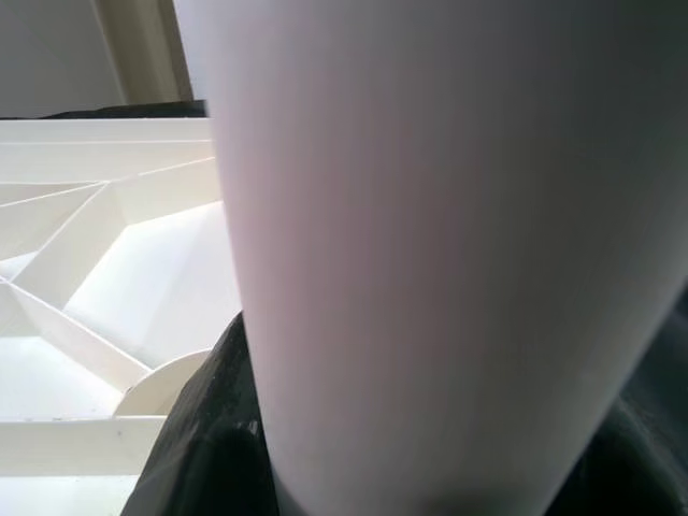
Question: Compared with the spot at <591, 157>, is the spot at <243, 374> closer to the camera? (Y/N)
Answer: N

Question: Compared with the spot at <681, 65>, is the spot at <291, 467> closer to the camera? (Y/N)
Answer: N

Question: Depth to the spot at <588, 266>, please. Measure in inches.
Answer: ~1.9 in

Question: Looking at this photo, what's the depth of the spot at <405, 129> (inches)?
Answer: ~1.7 in

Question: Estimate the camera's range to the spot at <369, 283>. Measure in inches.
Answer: ~2.0 in

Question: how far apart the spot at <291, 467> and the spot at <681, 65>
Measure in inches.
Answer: ~2.5 in

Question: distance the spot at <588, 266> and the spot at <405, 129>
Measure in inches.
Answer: ~1.0 in

